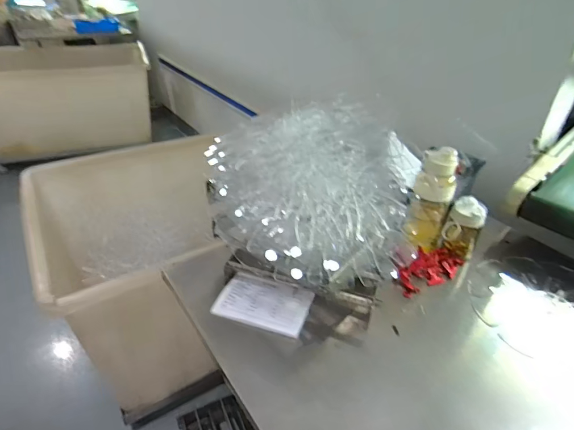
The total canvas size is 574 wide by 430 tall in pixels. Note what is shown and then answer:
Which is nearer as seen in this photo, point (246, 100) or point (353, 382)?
point (353, 382)

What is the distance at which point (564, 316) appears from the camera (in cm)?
81.1

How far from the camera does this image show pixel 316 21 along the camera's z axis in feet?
5.79

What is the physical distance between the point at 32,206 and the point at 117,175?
340mm

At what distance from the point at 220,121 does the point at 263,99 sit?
1.955 feet

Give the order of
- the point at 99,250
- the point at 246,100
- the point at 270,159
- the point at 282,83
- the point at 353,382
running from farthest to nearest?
the point at 246,100 → the point at 282,83 → the point at 99,250 → the point at 353,382 → the point at 270,159

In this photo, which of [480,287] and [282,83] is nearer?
[480,287]

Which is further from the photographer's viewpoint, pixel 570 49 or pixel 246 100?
pixel 246 100

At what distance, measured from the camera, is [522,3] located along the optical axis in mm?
1024

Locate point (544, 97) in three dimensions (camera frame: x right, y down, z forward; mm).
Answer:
(675, -309, 1024)

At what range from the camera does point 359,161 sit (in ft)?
2.21

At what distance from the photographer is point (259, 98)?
2364mm

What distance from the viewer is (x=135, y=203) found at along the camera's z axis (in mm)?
1592

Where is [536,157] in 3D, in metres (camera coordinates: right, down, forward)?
(0.660, -0.152, 1.032)

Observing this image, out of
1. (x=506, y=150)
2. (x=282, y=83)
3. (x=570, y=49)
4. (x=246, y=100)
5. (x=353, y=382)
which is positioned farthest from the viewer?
(x=246, y=100)

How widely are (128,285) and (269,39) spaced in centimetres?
162.6

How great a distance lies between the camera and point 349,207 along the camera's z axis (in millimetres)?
667

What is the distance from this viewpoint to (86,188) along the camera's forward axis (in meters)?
1.47

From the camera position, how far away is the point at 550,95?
1.01 metres

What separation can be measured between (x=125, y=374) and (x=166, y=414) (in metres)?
0.33

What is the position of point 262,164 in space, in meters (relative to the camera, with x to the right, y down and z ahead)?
(-0.040, -0.084, 0.647)

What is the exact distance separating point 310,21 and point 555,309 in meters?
1.56

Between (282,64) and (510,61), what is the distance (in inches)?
49.56
